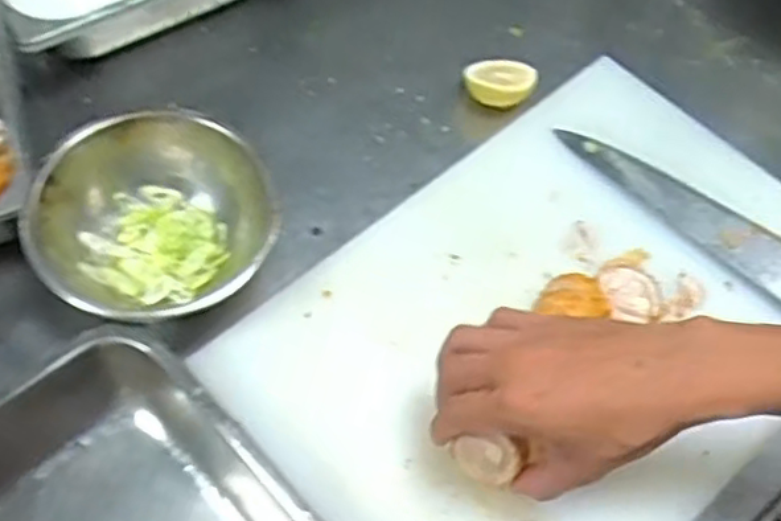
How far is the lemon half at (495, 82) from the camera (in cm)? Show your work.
Endpoints: (461, 82), (538, 82)
True size ≈ 6.7 cm
Apparent size = 538 − 461 = 77 px
Focal length ≈ 810 px
Depth = focal length × true size ÷ apparent size = 810 × 6.7 ÷ 77 = 70.5 cm
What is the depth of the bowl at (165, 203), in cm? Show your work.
Endpoints: (18, 218), (278, 218)
True size ≈ 18.6 cm
Apparent size = 278 − 18 = 260 px
Depth = focal length × true size ÷ apparent size = 810 × 18.6 ÷ 260 = 57.9 cm
